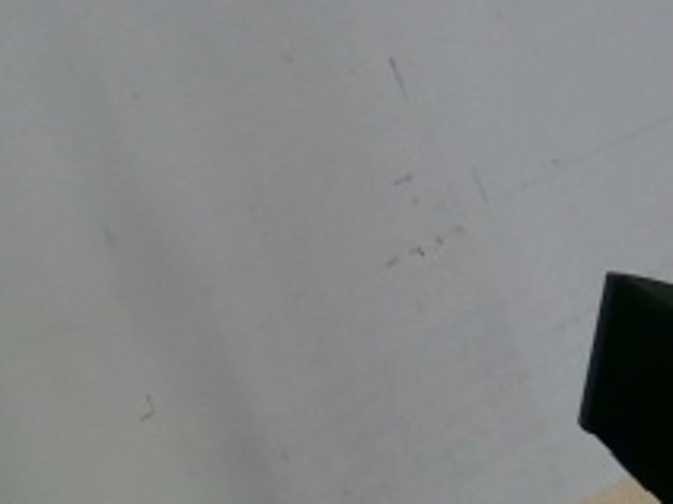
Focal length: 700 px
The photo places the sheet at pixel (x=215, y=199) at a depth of 25.1 cm.
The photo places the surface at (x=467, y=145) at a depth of 27.9 cm.
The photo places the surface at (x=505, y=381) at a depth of 28.0 cm.
